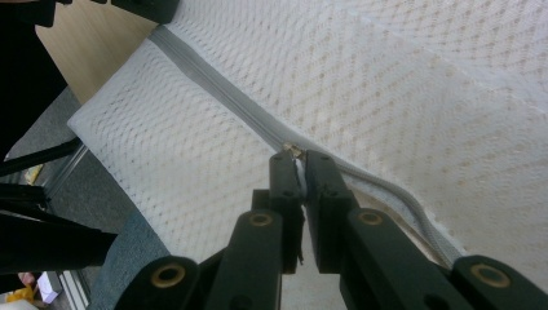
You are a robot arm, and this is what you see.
[request] Locate any bag and estimate the distance from the camera (cm). Write N/A for anything that's not in the picture.
[reply] [400, 97], 13.5 centimeters
[request] Give an estimate of the distance between the spot at pixel [449, 83] and the spot at pixel [450, 200].
[reply] The distance is about 5.4 centimeters.
[request] Estimate the camera's range to the spot at pixel [186, 16].
[reply] 20.0 centimeters from the camera.
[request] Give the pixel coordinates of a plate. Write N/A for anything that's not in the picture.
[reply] N/A
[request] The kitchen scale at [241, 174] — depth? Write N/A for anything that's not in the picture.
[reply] N/A
